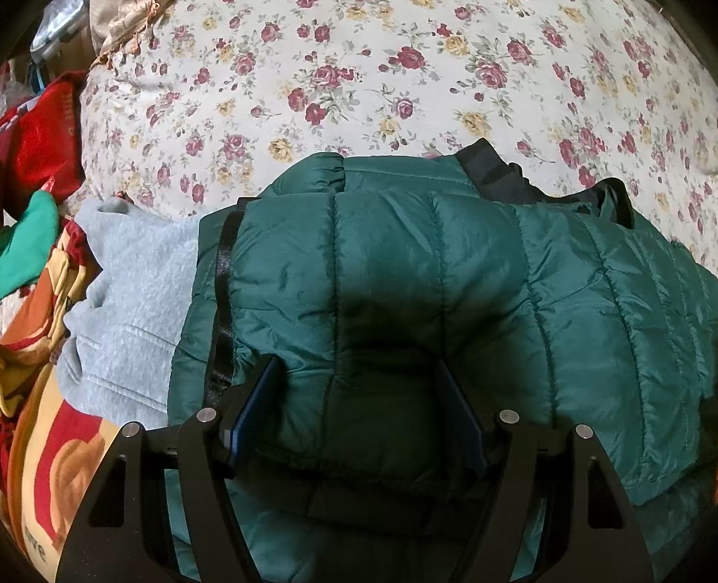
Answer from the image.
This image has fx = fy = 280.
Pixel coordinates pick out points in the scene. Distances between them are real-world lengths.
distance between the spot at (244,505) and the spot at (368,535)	5.1 cm.
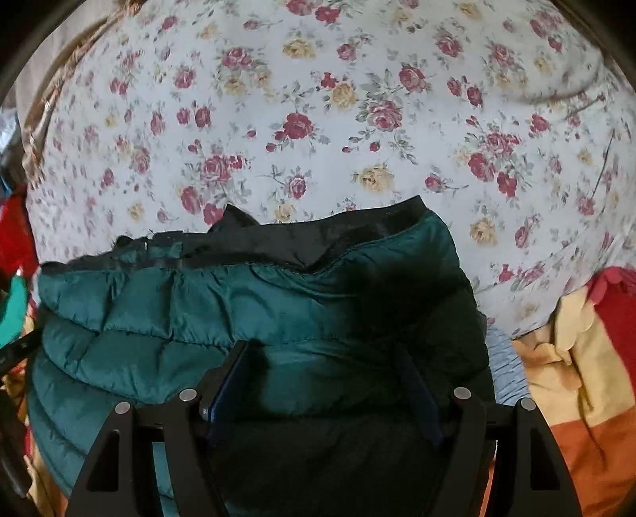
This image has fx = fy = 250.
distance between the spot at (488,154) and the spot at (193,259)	24.6 cm.
